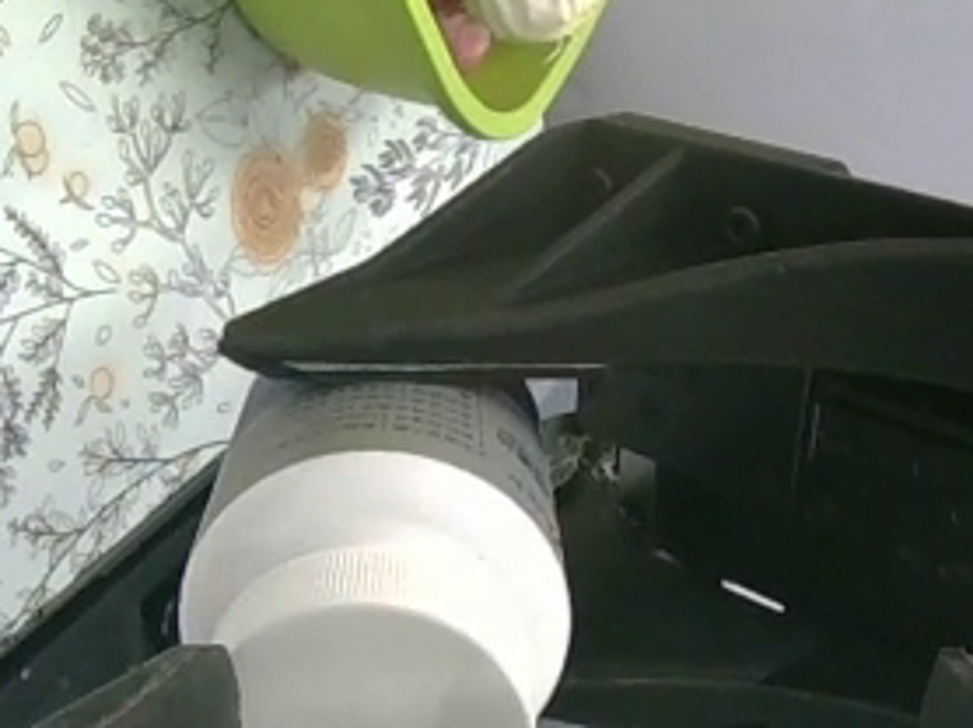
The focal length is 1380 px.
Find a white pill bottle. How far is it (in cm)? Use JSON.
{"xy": [376, 572], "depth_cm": 15.3}
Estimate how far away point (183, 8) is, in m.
0.400
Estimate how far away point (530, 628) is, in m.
0.168
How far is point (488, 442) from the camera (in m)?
0.184
